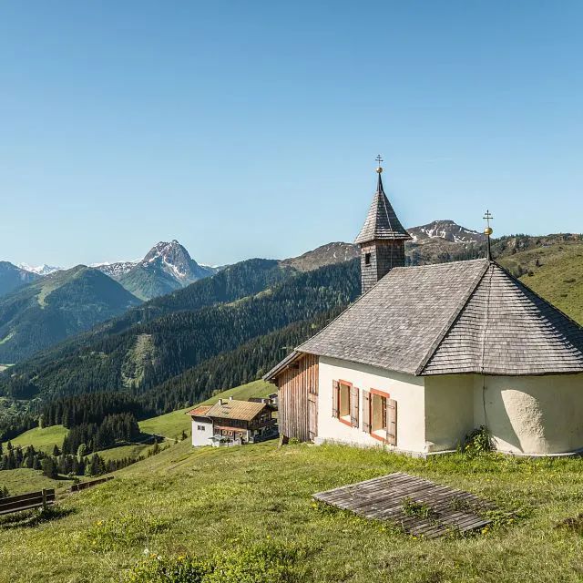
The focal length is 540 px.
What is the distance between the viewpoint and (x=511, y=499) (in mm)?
15180

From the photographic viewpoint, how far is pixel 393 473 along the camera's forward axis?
64.2 feet

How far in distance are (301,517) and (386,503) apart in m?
2.39

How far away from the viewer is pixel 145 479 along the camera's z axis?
86.8ft

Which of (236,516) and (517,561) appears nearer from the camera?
(517,561)

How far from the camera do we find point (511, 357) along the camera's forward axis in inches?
895

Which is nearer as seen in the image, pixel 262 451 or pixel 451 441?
pixel 451 441

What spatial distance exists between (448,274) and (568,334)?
675 cm

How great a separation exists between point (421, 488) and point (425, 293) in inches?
584

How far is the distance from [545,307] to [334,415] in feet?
41.7

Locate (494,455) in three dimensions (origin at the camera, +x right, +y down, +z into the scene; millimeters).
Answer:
(8420, 6830, 22422)

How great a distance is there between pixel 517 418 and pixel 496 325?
13.7ft

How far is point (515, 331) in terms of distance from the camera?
2380 centimetres

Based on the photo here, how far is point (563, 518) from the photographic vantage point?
12.6 meters

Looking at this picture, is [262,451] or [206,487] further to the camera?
[262,451]

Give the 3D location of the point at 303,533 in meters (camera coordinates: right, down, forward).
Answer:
(0.30, 5.90, 13.17)

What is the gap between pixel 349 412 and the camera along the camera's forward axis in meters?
30.5

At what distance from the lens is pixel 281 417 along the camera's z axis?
38.7 metres

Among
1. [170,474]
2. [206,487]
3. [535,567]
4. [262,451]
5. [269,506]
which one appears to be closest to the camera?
[535,567]

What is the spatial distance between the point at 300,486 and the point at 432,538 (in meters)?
7.49

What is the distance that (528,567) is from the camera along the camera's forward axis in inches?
387

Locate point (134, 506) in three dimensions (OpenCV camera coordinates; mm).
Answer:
(-5650, 7713, 19406)

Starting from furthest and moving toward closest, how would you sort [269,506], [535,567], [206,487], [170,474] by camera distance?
[170,474] → [206,487] → [269,506] → [535,567]
